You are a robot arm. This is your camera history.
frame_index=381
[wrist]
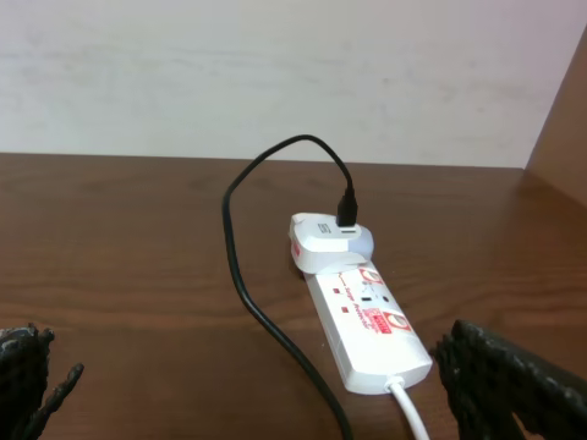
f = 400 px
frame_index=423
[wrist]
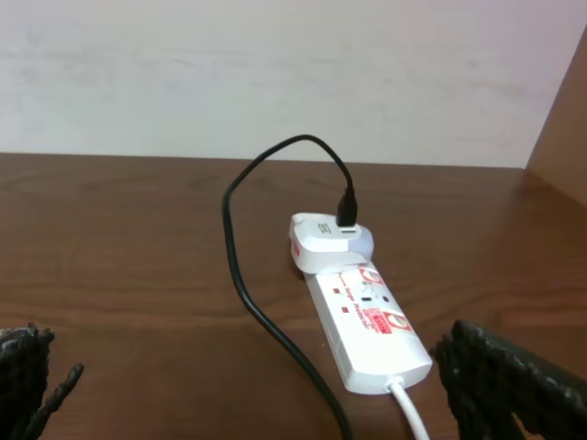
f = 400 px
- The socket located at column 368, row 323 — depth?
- about 30.1 cm
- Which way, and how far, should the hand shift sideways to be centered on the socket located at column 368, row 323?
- right by 10.0 cm
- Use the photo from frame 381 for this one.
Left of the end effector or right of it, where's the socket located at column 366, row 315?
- right
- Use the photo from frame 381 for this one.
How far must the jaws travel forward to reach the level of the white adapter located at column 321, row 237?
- about 23.4 cm
